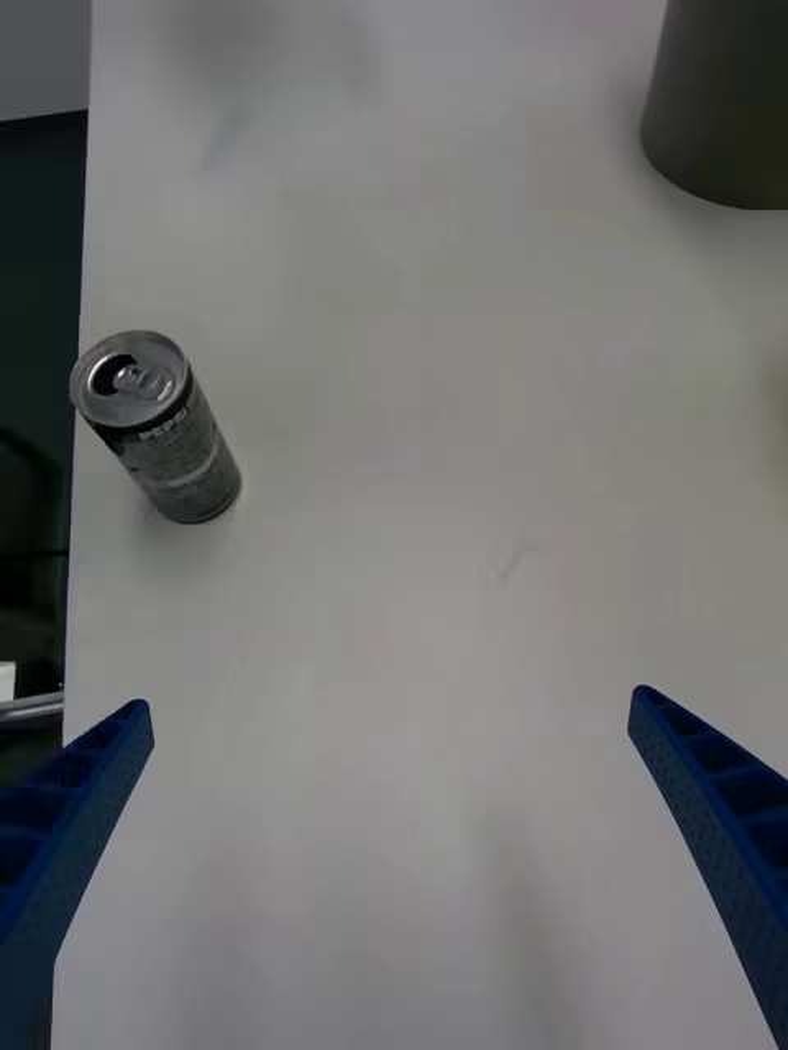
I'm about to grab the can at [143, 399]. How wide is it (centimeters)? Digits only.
4.6
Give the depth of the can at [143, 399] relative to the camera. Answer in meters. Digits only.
0.273
